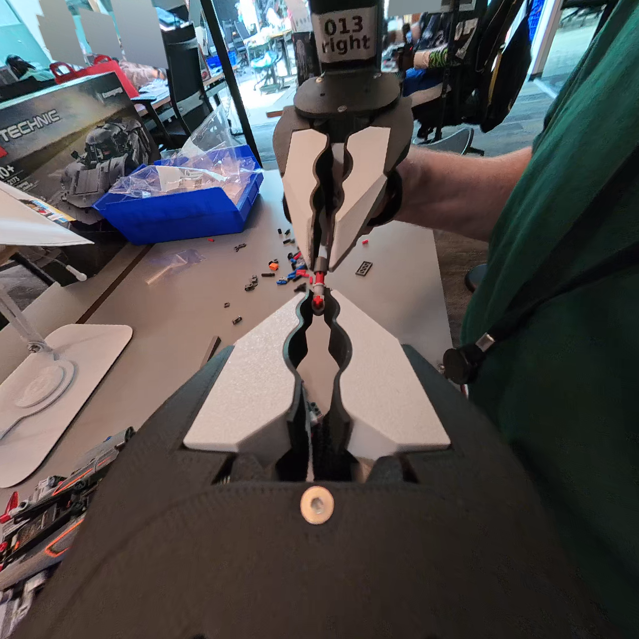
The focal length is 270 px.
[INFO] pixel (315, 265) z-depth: 14.4 centimetres
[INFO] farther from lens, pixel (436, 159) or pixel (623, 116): Pixel (436, 159)
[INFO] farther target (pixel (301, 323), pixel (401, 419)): Pixel (301, 323)
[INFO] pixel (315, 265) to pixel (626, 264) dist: 16.6 centimetres
